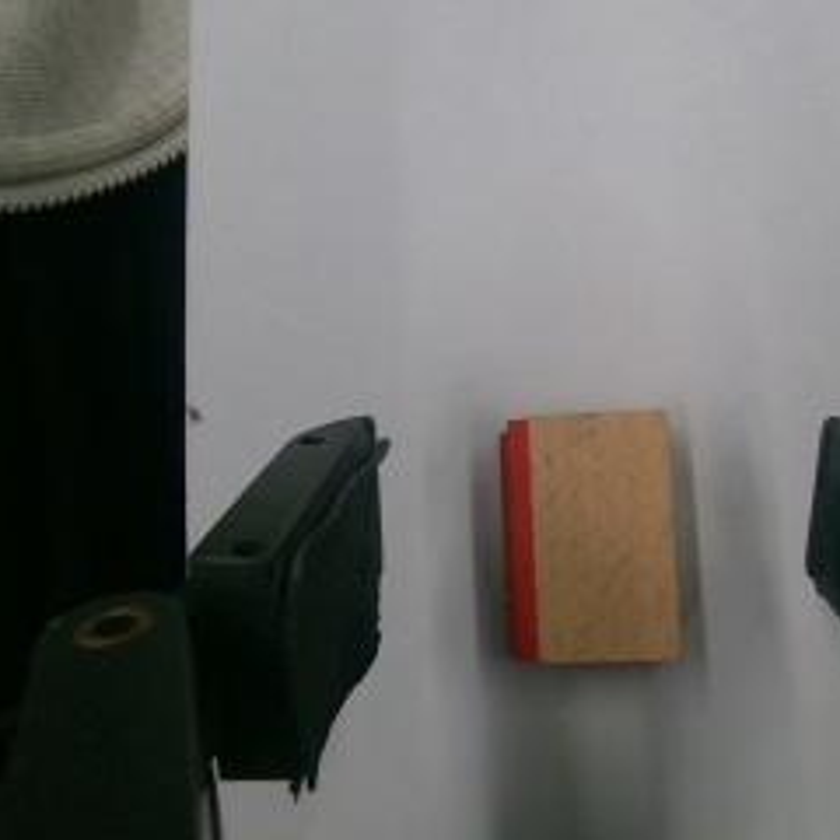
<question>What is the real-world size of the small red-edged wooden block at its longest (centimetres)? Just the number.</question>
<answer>3.5</answer>
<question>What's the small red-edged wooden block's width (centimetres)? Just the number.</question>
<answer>2.4</answer>
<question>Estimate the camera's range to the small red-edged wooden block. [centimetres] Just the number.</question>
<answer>10.8</answer>
